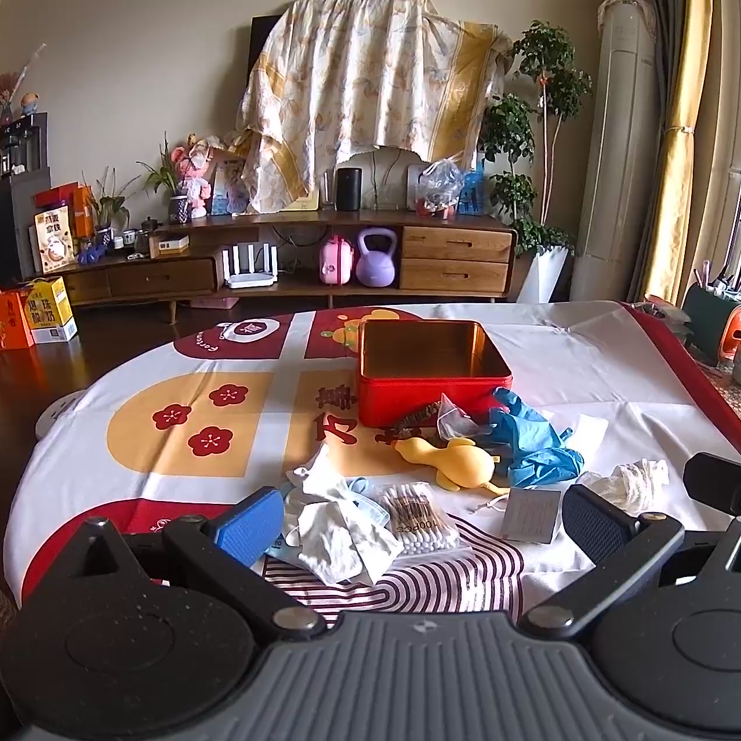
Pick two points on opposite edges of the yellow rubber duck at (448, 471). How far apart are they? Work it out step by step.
True span ~ 5.3 cm
Endpoints: (447, 489), (452, 438)
Span in the image = sqrt((452 - 447)**2 + (489 - 438)**2) = 51 px
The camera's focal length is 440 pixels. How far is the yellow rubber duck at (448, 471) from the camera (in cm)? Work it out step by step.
Distance = focal length * true span / span in the image = 440 * 5.3 / 51 = 45.7 cm
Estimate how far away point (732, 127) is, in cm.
133.2
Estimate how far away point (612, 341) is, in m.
0.766
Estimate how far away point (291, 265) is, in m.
2.095
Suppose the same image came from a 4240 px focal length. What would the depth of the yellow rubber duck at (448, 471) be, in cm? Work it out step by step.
Distance = focal length * true span / span in the image = 4240 * 5.3 / 51 = 440.6 cm
